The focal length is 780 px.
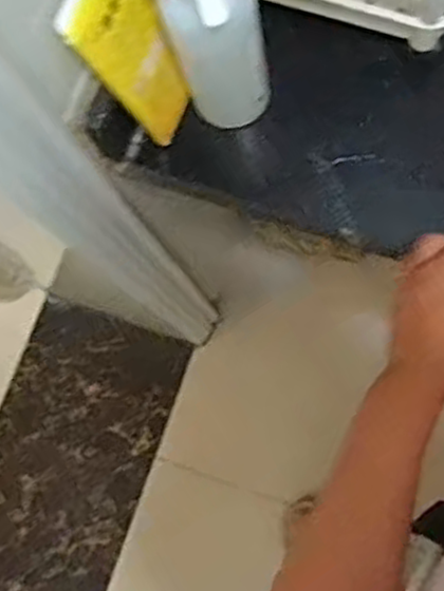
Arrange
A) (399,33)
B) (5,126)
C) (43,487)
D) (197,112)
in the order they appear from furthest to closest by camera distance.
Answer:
(43,487)
(197,112)
(399,33)
(5,126)

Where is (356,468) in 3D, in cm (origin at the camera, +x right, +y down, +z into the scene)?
(8.1, 10.2, 47.1)

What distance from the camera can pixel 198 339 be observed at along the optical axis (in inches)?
56.38

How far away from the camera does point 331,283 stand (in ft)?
4.813

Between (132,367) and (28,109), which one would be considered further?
(132,367)

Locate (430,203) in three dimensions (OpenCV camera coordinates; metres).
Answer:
(0.174, -0.077, 0.635)

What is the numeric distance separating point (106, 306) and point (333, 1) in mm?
949

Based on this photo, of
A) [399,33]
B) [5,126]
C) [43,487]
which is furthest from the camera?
[43,487]

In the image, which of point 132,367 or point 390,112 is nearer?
point 390,112

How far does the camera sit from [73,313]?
1.467 m

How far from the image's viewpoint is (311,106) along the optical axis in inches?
25.91

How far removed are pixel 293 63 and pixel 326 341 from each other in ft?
2.927

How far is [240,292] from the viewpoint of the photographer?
145.6 centimetres

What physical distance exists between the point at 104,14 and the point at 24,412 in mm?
1047

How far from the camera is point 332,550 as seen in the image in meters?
0.447

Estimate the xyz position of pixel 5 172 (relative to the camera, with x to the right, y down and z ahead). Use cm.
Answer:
(-13.3, -7.8, 50.0)

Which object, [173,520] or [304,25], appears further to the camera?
[173,520]

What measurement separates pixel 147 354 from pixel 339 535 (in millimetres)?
1027

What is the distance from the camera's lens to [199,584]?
145.1 centimetres

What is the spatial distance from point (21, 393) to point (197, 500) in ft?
1.206

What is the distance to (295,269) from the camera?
4.797ft

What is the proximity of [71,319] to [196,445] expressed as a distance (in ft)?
1.055

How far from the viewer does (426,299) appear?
1.729ft
